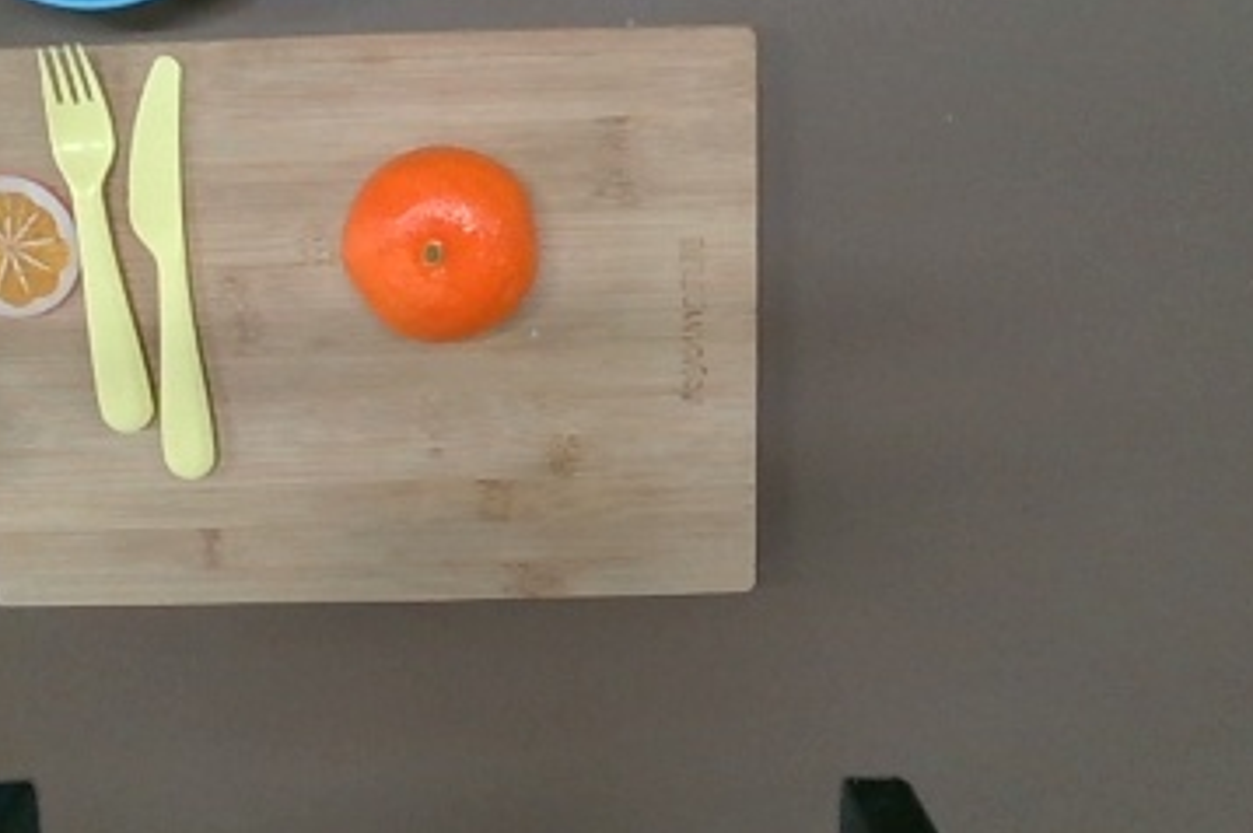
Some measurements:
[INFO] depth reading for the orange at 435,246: 0.496 m
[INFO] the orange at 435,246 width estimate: 0.072 m
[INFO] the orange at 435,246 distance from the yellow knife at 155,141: 0.131 m
